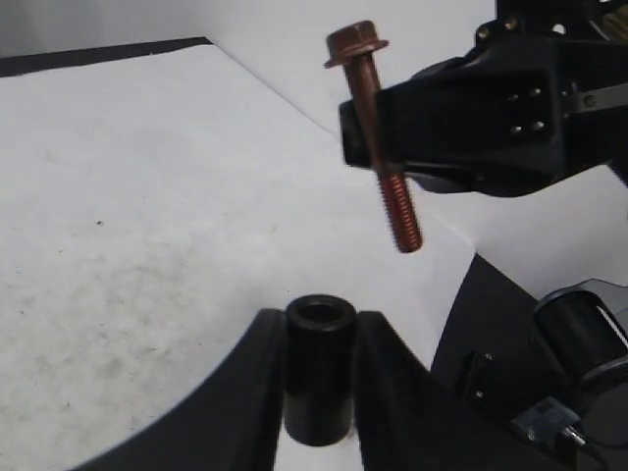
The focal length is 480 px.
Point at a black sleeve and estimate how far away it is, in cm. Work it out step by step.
Location: (319, 365)
Opposite edges: (319, 446), (321, 294)
Size in pixels = sqrt((321 - 319)**2 + (446 - 294)**2) = 152 px
Real size ~ 3.5 cm
Distance = focal length * real size / size in pixels = 480 * 3.5 / 152 = 11.1 cm
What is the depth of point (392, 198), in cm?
15.0
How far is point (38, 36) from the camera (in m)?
1.033
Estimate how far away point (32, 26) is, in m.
1.024
